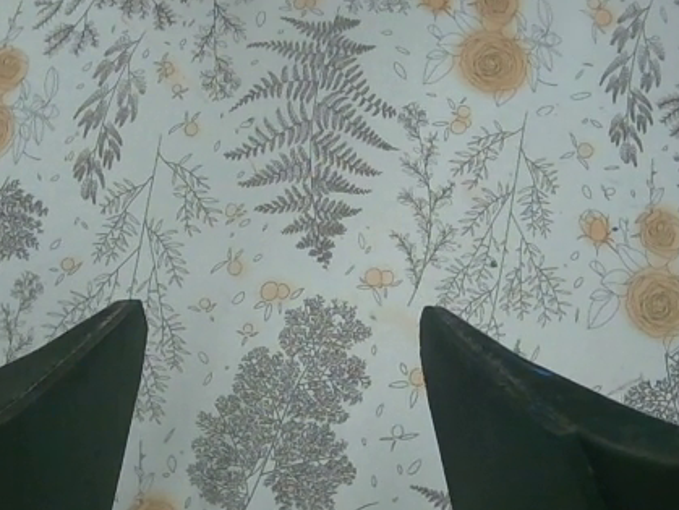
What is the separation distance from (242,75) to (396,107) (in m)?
0.096

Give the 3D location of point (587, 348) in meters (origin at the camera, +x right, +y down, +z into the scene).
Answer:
(0.139, 0.053, 0.371)

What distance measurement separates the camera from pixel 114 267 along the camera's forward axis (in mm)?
357

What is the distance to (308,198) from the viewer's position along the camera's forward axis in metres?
0.373

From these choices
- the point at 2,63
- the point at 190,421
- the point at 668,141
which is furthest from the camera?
the point at 668,141

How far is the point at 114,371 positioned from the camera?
124 millimetres

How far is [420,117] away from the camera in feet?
1.269

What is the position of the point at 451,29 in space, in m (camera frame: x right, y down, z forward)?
(0.069, -0.140, 0.398)

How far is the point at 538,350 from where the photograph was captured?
1.211ft

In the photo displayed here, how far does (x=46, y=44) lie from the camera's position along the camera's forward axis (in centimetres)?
37.6

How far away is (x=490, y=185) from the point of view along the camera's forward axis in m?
0.383

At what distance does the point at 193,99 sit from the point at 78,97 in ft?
0.231

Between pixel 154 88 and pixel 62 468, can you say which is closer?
pixel 62 468

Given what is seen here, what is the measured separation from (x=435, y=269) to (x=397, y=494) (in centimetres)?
12.6

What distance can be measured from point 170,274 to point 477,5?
25.2cm

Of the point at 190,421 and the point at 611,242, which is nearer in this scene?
the point at 190,421

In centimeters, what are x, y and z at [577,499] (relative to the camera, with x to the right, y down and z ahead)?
(2.6, 2.7, 7.3)

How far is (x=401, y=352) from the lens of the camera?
362 millimetres

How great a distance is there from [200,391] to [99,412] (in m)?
0.243

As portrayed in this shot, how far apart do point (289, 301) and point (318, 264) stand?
0.027 m

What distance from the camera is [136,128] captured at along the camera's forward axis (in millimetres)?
372

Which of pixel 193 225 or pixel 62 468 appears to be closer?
pixel 62 468

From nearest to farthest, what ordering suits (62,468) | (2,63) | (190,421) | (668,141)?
(62,468) → (190,421) → (2,63) → (668,141)
